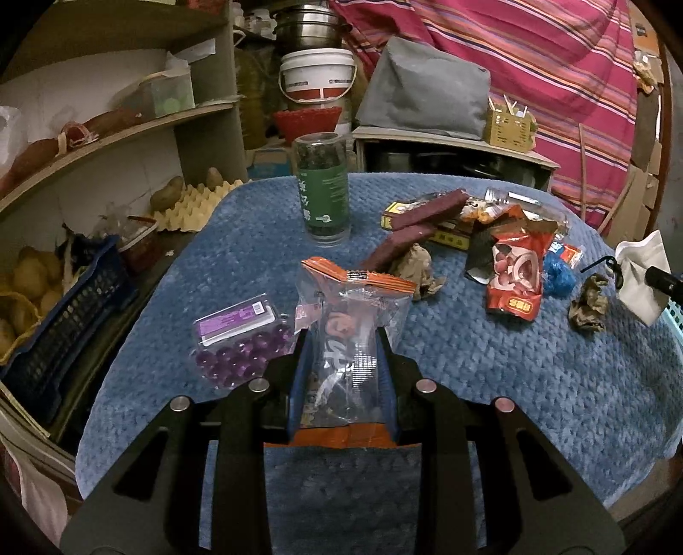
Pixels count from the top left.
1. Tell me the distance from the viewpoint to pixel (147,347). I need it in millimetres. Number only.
194
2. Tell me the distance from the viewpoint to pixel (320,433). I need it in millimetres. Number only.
103
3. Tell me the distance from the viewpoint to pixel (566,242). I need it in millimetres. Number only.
292
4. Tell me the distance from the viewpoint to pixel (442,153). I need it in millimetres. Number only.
883
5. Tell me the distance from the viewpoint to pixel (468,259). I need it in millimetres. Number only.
265
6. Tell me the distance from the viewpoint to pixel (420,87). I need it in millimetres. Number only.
719
